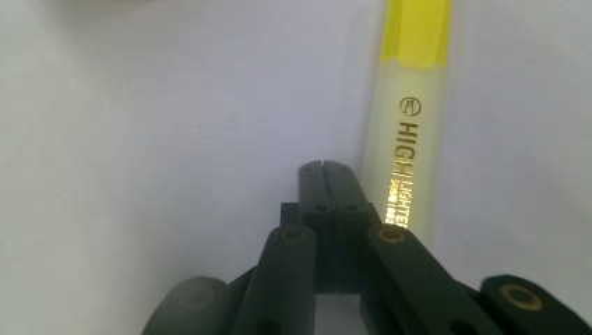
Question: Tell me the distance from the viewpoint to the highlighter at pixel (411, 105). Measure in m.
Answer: ~0.117 m.

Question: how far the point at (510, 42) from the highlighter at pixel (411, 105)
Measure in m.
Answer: ~0.049 m.

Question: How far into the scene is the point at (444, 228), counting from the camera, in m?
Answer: ~0.107 m.

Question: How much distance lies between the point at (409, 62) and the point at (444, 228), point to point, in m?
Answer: ~0.064 m.

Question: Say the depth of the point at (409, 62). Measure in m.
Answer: ~0.118 m.

